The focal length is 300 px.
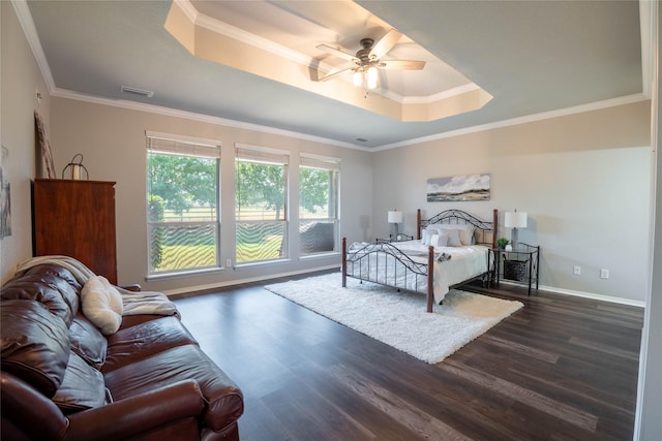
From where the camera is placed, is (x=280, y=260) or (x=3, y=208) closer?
(x=3, y=208)

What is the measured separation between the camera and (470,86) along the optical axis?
4.43 m

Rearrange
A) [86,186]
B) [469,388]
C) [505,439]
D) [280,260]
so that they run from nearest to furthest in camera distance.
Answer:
[505,439], [469,388], [86,186], [280,260]

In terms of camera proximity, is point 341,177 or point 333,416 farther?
point 341,177

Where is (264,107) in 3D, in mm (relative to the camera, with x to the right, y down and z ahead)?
(-970, -1640, 4371)

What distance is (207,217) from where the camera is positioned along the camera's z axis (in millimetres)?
4930

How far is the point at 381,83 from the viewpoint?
4.33m

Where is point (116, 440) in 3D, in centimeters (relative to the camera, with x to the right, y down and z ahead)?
(-78, 80, 109)

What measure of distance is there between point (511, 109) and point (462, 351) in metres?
3.68

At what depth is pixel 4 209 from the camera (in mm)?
1871

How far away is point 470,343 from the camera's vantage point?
2.92 metres

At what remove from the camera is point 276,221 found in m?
5.76

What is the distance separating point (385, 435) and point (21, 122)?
11.3ft

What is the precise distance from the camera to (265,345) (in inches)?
114

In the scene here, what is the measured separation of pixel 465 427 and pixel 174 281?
14.0ft

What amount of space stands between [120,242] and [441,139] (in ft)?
18.6

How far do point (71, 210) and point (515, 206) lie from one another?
5879 mm

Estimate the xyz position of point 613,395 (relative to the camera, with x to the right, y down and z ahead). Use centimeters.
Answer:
(199, 123, 211)

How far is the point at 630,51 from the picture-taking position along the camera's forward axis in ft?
9.31

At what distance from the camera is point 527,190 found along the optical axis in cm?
486

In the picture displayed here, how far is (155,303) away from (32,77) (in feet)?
7.57

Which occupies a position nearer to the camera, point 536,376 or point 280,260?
point 536,376

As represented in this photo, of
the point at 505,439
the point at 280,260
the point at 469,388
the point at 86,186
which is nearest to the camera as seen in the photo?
the point at 505,439
